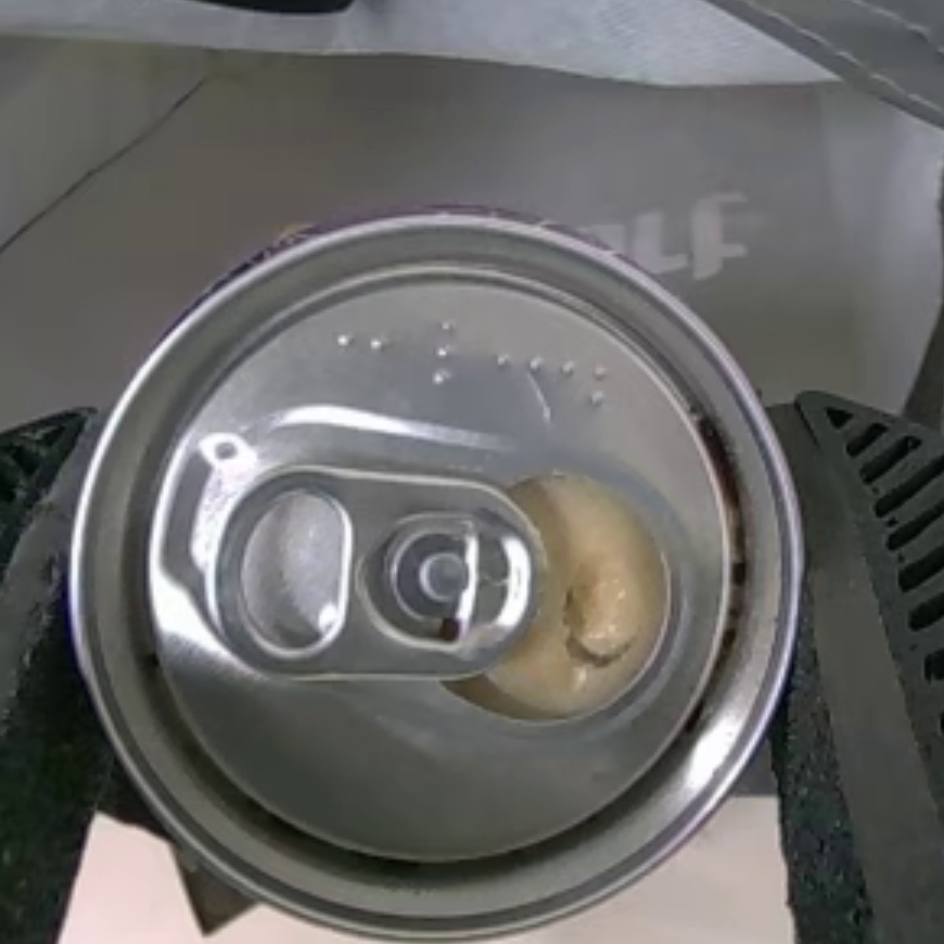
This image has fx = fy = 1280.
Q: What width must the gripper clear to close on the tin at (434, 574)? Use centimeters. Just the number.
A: 5.5
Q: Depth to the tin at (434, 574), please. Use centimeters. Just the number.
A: 9.6
